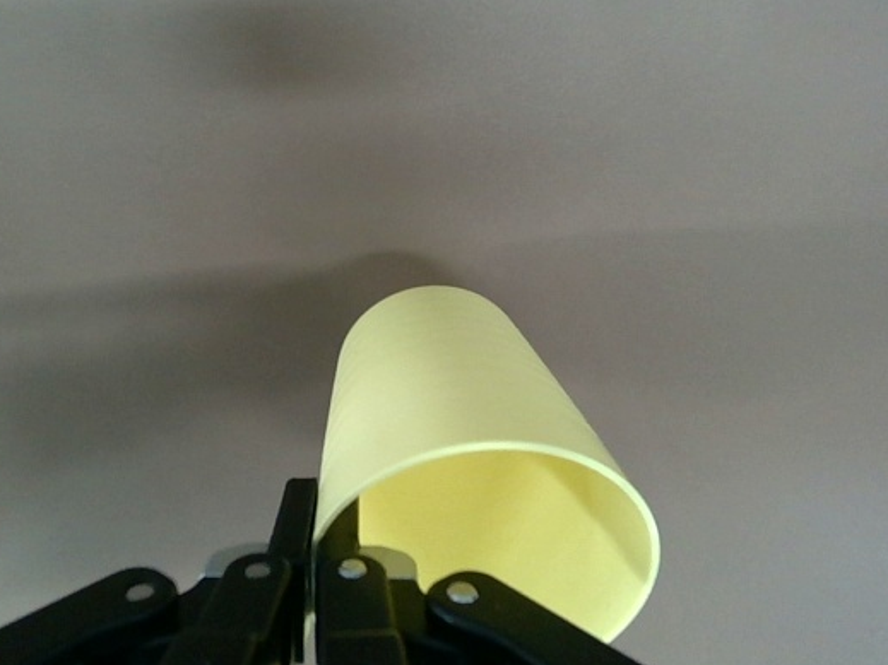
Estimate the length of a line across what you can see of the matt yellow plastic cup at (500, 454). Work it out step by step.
Physical size ≈ 8.0 cm
Opposite edges: (330, 405), (641, 496)
Size in the image = √((641 − 330)² + (496 − 405)²) = 324 px
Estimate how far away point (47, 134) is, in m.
0.201
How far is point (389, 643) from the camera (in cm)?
9.1
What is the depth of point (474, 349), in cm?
17.6
